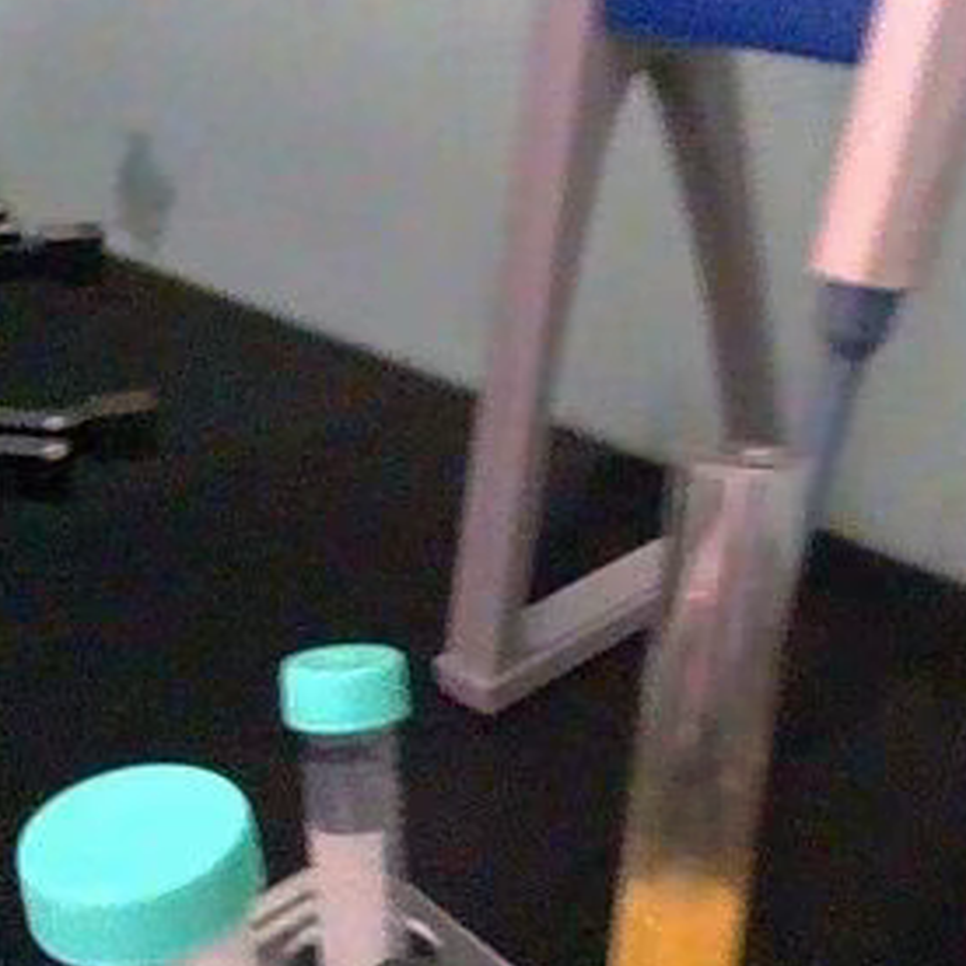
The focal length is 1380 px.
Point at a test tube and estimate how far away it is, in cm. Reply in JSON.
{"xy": [736, 565], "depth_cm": 18.2}
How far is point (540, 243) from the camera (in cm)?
39.1
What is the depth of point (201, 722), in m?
0.435
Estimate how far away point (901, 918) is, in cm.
36.4
